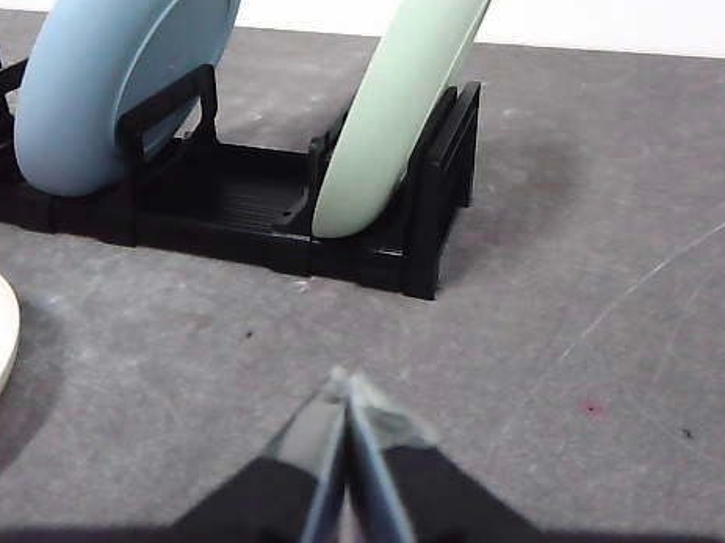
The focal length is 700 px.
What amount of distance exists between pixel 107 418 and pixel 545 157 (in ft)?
1.160

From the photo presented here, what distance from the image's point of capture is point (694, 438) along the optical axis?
289 millimetres

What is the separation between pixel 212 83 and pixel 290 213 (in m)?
0.109

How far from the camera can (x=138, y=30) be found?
0.342 metres

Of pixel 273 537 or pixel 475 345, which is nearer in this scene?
pixel 273 537

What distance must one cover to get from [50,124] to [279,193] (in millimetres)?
157

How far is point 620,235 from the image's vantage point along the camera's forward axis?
1.378 ft

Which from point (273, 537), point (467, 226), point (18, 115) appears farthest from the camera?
point (467, 226)

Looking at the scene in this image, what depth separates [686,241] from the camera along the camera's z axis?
0.412 meters

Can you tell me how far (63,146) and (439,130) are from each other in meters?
0.190

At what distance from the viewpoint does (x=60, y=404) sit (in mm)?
308

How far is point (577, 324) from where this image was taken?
1.148 feet

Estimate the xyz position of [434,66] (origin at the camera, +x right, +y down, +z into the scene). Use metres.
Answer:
(0.030, -0.086, 0.294)

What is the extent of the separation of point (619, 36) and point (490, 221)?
39.4cm

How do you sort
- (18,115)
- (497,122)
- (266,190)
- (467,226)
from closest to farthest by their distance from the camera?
(18,115), (467,226), (266,190), (497,122)

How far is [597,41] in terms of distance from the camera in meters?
0.727

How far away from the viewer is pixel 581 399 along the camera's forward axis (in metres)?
0.307

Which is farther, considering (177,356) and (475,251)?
(475,251)

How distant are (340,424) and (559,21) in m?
0.709

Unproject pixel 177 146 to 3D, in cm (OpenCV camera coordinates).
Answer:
(-12.4, -8.4, 47.1)

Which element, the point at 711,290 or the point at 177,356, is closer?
the point at 177,356

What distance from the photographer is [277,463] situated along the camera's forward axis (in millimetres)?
95

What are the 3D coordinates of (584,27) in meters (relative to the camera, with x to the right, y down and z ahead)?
(0.227, -0.250, 0.723)
